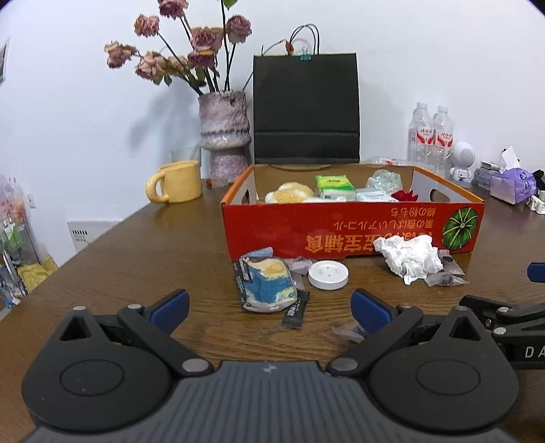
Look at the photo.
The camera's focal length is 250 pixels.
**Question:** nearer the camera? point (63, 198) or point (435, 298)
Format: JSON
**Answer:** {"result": "point (435, 298)"}

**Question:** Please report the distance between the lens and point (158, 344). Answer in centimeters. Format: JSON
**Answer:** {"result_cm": 6.7}

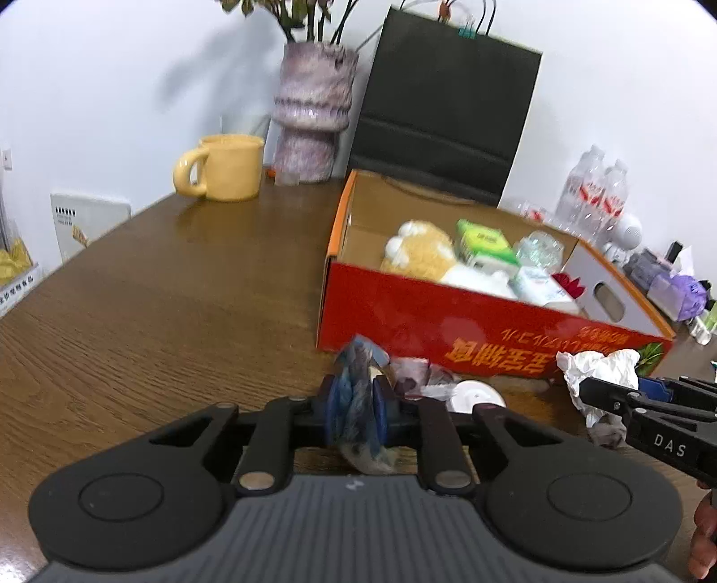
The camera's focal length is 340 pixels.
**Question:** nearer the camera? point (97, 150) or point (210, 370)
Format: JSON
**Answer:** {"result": "point (210, 370)"}

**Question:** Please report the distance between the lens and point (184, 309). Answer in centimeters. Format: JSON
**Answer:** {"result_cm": 23.3}

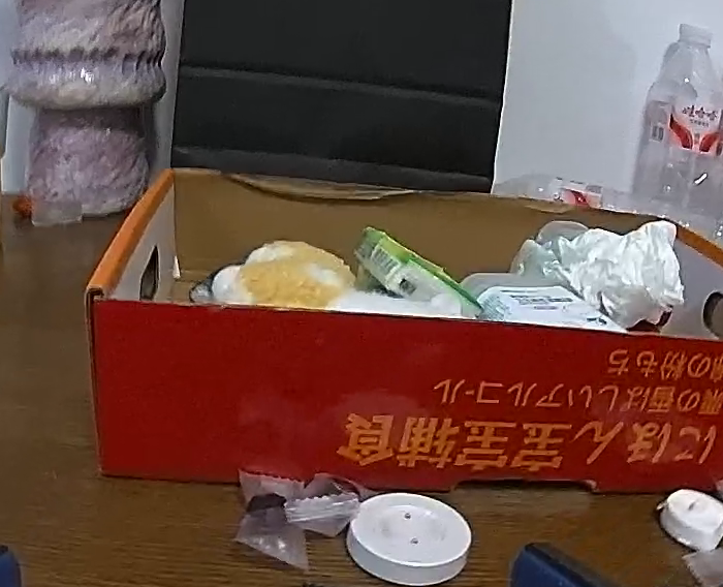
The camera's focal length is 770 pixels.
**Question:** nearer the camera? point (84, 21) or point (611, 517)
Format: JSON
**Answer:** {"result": "point (611, 517)"}

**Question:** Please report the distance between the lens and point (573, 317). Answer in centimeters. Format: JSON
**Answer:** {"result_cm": 36.3}

